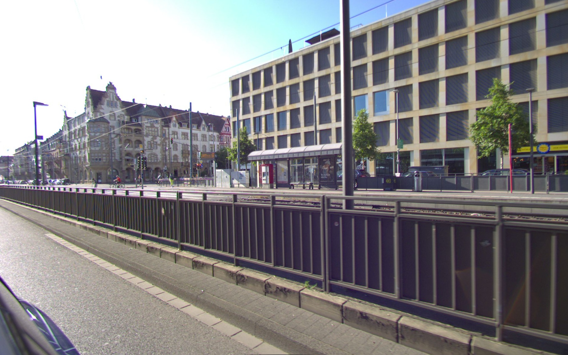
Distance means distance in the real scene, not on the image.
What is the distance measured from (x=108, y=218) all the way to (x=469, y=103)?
111 feet

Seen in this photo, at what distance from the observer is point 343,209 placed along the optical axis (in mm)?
12191

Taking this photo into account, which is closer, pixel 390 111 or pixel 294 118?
pixel 390 111

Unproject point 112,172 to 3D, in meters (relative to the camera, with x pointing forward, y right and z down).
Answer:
(76.70, -43.32, -0.97)

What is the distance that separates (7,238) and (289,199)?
477 inches

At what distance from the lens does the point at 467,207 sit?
11.3 metres

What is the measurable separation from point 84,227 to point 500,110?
27164mm

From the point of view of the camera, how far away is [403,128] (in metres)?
34.7

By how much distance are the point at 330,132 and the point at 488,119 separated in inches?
814

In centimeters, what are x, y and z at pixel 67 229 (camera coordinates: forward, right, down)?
(807, -581, 140)

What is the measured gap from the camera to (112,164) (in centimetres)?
7635

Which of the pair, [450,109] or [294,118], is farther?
[294,118]

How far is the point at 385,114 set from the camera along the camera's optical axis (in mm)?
36182

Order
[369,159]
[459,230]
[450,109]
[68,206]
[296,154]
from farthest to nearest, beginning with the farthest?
[369,159] > [450,109] > [296,154] > [68,206] > [459,230]

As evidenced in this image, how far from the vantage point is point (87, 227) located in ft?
24.9

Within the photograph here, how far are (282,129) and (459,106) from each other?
24520mm

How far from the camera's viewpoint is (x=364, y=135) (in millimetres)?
30185

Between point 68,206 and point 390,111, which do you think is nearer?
point 68,206

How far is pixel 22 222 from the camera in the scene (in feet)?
33.5

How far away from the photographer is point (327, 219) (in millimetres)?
6769

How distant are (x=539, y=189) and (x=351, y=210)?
8.81 m

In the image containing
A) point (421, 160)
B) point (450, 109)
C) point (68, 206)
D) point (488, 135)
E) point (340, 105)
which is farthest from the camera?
point (421, 160)

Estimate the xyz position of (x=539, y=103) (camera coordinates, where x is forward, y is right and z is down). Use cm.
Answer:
(2671, 2348, -638)
